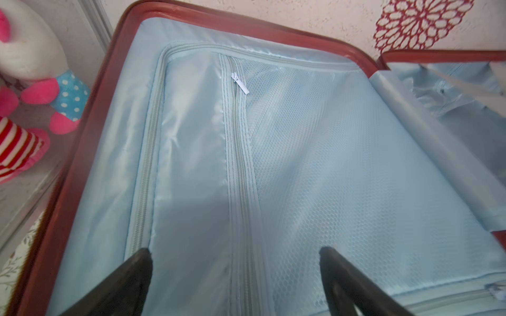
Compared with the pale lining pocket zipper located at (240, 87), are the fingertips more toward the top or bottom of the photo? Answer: The fingertips are nearer the bottom of the photo than the pale lining pocket zipper located at (240, 87).
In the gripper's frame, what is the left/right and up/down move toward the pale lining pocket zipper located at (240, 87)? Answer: Move the gripper 0.0 cm to the left and 6.1 cm up.
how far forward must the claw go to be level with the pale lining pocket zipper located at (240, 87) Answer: Still 16.4 cm.
